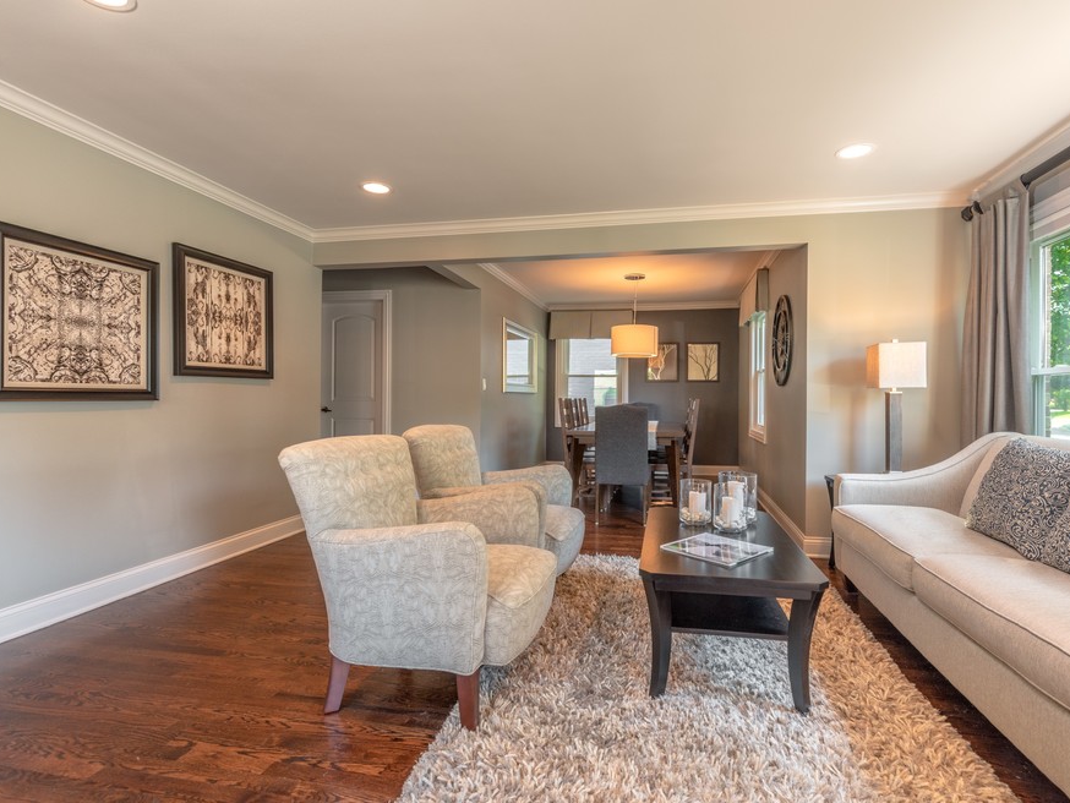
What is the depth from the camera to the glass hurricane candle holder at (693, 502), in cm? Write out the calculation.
Edge pixels: (696, 478), (696, 526)
Real size across the view ≈ 20.6 cm
Size in the image = 526 - 478 = 48 px
Focal length ≈ 530 px
Depth = focal length * real size / size in the image = 530 * 20.6 / 48 = 227.5 cm
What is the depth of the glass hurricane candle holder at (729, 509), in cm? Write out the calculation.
Edge pixels: (730, 480), (730, 532)
Real size across the view ≈ 21.5 cm
Size in the image = 532 - 480 = 52 px
Depth = focal length * real size / size in the image = 530 * 21.5 / 52 = 219.1 cm
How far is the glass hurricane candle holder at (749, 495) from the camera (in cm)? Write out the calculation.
Edge pixels: (748, 471), (748, 524)
Real size across the view ≈ 22.6 cm
Size in the image = 524 - 471 = 53 px
Depth = focal length * real size / size in the image = 530 * 22.6 / 53 = 226.0 cm
